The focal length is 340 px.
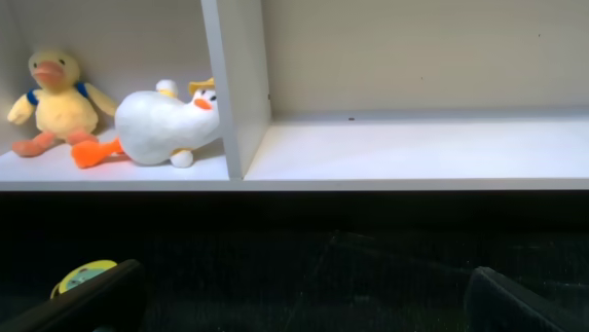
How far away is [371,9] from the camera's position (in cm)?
43.3

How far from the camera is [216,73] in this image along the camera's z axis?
1.002 ft

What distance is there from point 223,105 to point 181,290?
17.3 cm

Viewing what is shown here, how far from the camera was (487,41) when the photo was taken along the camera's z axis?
1.428ft

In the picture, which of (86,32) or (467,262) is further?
(86,32)

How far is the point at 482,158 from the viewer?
34.6 cm

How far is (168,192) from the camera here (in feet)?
1.37

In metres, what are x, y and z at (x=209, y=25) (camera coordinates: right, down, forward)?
(-0.073, -0.121, 0.291)

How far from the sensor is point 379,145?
0.39 meters

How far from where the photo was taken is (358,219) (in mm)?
366

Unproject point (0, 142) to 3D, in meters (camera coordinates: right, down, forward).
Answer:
(-0.362, -0.029, 0.426)

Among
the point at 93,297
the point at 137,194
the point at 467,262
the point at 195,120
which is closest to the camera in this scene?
the point at 93,297

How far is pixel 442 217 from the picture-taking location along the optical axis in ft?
1.17

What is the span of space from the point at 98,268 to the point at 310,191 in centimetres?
22.0

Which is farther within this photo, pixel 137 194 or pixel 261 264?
pixel 137 194

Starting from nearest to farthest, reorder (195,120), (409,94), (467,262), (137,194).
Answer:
(467,262)
(195,120)
(137,194)
(409,94)

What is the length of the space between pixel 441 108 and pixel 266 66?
25.7 cm

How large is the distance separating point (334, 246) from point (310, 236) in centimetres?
2.8

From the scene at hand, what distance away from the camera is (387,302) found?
27.8 centimetres

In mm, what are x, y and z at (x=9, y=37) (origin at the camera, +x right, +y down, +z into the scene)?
(-371, -168, 451)

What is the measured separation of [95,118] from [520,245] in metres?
0.53

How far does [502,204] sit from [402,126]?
14.9 cm

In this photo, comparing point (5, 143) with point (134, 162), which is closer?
point (134, 162)
